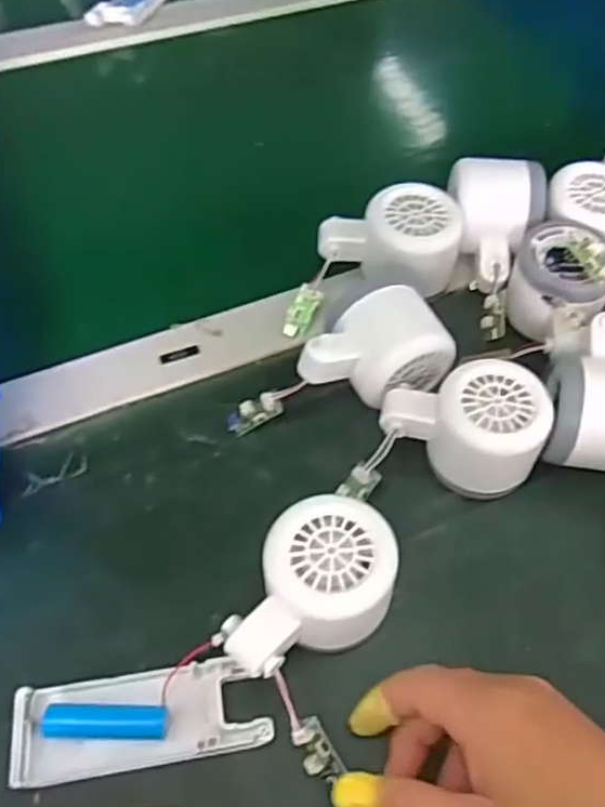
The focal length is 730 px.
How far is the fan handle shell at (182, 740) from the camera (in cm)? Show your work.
Endpoints: (10, 759), (273, 719)
Real span ≈ 11.5 cm
Apparent span = √((273 - 10)² + (759 - 719)²) = 266 px
Depth = focal length · real span / apparent span = 730 · 11.5 / 266 = 31.6 cm
